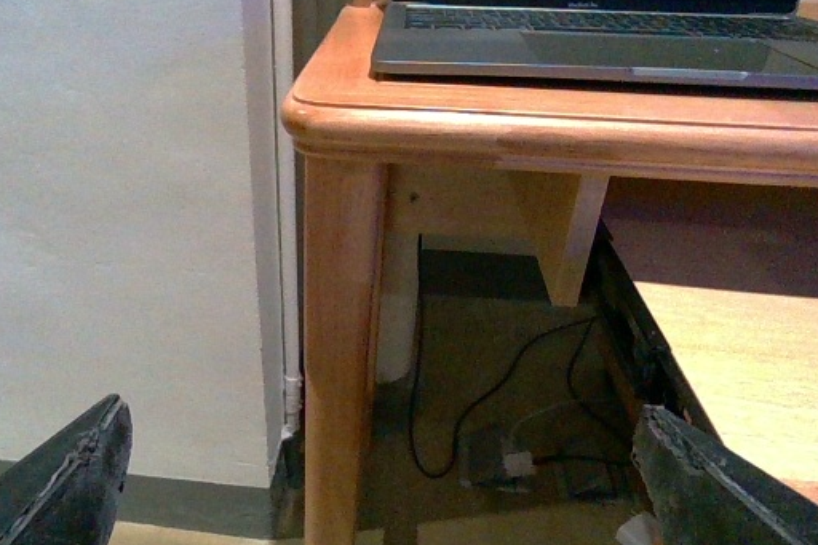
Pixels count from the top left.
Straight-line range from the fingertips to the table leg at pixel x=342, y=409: 12.3 inches.
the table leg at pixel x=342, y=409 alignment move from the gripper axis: Right: 0.1 inches and down: 7.9 inches.
